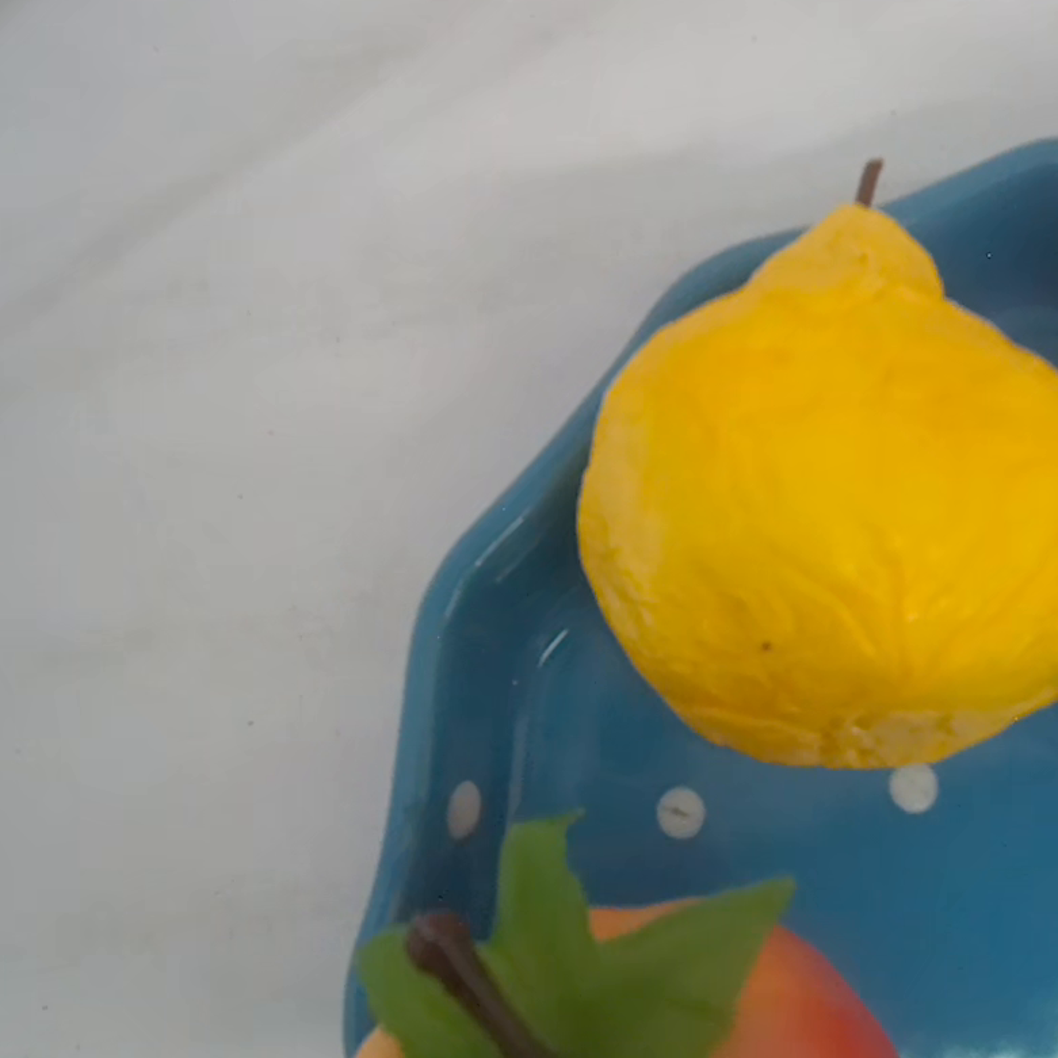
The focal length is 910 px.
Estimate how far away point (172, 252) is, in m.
0.14
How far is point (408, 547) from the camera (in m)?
0.14
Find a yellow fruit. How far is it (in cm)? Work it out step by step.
Pixel: (855, 489)
Edge pixels: (699, 309), (1007, 726)
Size in pixels = sqrt((1007 - 699)^2 + (726 - 309)^2) = 518 px
Real size ≈ 4.7 cm
Depth = focal length * real size / size in pixels = 910 * 4.7 / 518 = 8.3 cm
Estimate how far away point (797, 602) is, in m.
0.08
